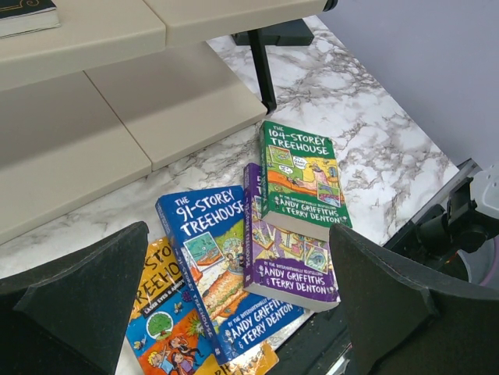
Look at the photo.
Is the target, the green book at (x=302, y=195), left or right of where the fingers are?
Right

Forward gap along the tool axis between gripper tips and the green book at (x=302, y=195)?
19.6 cm

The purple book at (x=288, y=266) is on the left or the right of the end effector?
Right

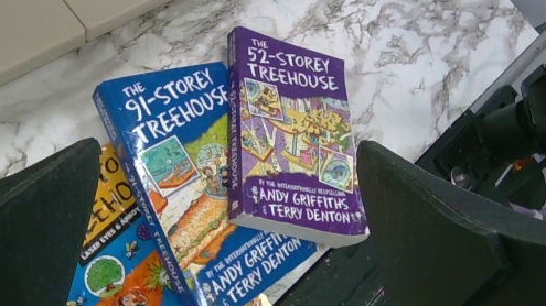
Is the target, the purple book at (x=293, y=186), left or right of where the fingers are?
Right

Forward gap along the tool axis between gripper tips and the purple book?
9.5 cm

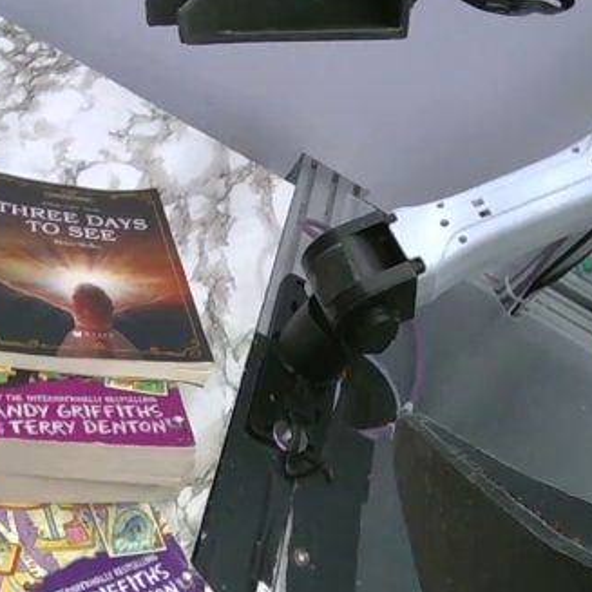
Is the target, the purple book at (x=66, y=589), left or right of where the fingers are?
Left

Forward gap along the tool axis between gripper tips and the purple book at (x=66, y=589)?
5.5 cm

